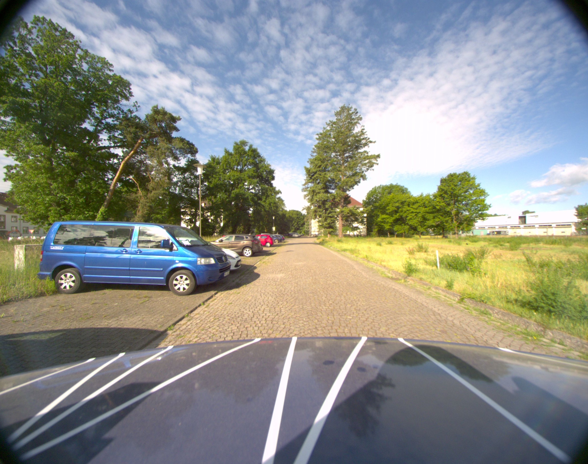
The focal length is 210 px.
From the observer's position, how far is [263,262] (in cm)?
1265

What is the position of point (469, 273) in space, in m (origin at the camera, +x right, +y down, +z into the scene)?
(5.21, 1.16, 6.19)

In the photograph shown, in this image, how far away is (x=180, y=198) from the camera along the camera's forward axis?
38856mm

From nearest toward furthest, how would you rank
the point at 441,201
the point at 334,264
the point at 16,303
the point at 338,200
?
the point at 16,303
the point at 334,264
the point at 441,201
the point at 338,200

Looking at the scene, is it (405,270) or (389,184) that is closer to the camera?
(405,270)

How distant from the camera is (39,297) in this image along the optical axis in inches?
208

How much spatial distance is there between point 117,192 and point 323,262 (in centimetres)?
3249

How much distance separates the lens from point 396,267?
9.36 metres

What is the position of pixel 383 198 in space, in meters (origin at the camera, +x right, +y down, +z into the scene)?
(27.00, -11.02, 63.15)

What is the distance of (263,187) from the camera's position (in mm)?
54492

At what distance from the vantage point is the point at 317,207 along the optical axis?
47.0m

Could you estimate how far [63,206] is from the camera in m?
25.5

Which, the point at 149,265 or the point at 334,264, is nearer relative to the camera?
the point at 149,265

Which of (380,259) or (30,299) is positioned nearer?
(30,299)

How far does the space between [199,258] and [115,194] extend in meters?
32.4

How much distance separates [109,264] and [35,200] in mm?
33671

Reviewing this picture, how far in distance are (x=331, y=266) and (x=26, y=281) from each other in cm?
1043

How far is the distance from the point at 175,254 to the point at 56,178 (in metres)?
32.9

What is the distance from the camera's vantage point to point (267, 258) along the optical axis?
14679 mm

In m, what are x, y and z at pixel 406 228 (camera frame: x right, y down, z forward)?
(25.91, -1.43, 47.84)

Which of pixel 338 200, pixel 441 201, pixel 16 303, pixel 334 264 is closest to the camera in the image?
pixel 16 303

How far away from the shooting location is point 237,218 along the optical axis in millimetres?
51667

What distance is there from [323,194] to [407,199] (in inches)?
832
